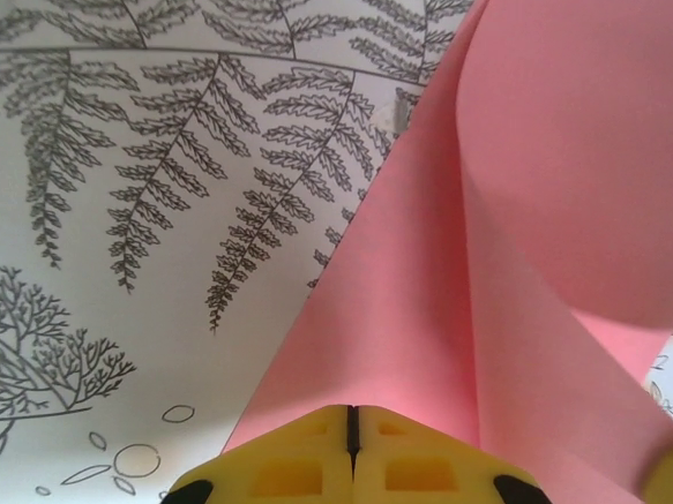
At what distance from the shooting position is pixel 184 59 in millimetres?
77

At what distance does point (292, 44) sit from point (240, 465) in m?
0.071

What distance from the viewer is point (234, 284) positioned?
0.296 feet

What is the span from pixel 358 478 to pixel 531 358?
0.053 metres

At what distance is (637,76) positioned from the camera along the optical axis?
9.9 cm

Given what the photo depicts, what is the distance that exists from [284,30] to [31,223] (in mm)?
55

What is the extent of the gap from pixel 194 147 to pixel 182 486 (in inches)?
2.16

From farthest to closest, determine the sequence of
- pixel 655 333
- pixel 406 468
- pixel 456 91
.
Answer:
pixel 655 333 → pixel 456 91 → pixel 406 468

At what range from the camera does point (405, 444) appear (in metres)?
0.072

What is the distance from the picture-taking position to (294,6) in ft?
0.259

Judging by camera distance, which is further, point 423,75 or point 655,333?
point 655,333

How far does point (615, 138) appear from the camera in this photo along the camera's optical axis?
0.101 m

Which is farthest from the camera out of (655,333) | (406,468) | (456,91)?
(655,333)

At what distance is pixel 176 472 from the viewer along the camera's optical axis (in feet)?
0.325

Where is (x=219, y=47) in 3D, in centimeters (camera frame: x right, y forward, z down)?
(-2.0, 7.8, -3.5)

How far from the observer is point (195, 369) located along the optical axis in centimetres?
9.3

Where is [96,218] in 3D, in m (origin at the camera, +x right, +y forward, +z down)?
(-0.042, 0.080, -0.006)

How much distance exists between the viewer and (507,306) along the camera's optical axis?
95 millimetres

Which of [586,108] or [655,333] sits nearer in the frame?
[586,108]

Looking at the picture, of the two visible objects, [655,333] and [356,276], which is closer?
[356,276]

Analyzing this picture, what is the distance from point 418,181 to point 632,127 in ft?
0.174

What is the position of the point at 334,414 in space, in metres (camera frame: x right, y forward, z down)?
(0.000, 0.083, 0.031)

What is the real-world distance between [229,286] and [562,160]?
0.078 meters
